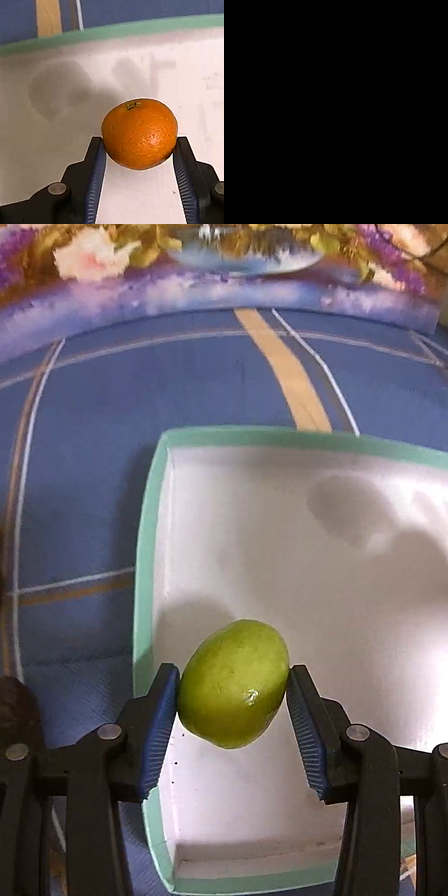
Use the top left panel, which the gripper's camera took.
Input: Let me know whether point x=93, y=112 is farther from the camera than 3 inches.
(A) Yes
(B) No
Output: A
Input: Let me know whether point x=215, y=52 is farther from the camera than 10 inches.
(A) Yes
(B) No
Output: B
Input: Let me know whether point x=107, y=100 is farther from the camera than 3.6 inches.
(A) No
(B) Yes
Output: B
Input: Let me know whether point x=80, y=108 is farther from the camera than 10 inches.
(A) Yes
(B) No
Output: B
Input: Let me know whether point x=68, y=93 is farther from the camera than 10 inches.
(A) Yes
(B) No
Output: B
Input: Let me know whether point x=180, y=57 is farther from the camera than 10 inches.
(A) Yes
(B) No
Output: B
